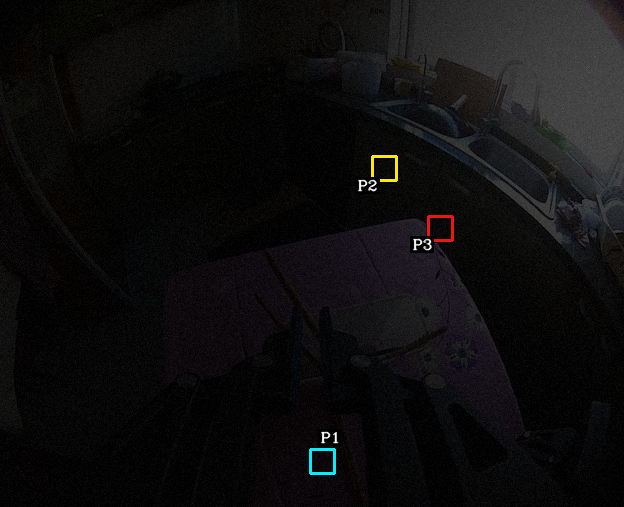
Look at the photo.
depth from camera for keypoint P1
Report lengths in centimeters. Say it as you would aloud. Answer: twenty-five centimetres
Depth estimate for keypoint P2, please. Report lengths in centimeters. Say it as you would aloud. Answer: eighty-eight centimetres
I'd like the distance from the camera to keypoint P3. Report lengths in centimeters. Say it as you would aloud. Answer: seventy-eight centimetres
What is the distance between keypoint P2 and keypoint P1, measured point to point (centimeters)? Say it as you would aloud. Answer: ninety-four centimetres
